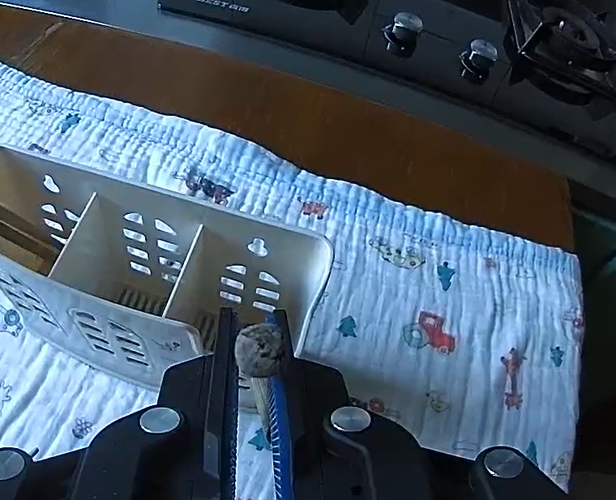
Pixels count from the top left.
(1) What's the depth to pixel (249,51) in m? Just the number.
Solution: 0.554
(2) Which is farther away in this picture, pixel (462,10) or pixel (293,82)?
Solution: pixel (462,10)
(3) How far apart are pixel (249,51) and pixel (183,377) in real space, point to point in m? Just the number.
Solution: 0.529
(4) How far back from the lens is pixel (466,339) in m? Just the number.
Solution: 0.391
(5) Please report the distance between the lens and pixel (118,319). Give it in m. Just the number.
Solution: 0.216
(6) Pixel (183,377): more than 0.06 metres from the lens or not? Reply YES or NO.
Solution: YES
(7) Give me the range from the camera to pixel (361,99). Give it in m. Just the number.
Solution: 0.521
